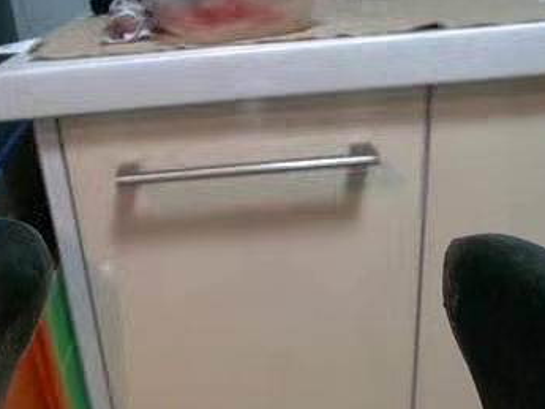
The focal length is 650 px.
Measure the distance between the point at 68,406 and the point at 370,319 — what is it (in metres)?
0.29

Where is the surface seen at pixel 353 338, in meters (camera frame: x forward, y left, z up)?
(0.612, -0.072, -0.123)

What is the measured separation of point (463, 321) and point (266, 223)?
1.485ft

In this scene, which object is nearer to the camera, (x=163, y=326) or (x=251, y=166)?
(x=251, y=166)

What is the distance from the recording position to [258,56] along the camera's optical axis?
0.48 meters

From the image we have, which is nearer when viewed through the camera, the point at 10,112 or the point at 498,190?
the point at 10,112

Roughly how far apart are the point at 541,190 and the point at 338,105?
0.18 m

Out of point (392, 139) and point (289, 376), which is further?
point (289, 376)

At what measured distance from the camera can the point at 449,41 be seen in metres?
0.49

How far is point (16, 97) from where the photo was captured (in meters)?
0.47

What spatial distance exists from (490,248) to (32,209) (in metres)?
0.53

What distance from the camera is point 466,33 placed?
0.49m

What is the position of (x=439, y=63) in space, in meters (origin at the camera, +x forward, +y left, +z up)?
(0.492, -0.121, 0.103)

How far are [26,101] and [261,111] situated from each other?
0.18 metres

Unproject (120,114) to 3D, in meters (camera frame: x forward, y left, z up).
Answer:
(0.498, 0.119, 0.071)

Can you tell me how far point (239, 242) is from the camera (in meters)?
0.56

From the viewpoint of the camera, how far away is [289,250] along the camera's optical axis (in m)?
0.57

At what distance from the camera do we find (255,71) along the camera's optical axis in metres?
0.48

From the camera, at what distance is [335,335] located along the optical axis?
61.0 cm

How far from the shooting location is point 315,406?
64.7cm

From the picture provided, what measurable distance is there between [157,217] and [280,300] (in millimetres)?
137
